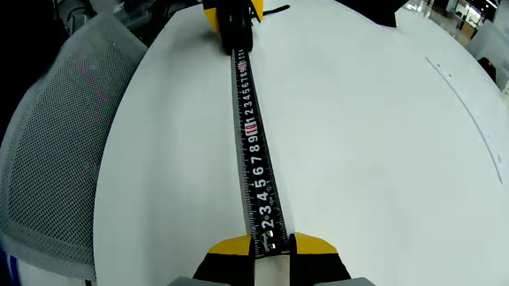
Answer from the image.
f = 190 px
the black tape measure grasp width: 1.0 in.
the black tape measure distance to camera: 4.9 in.
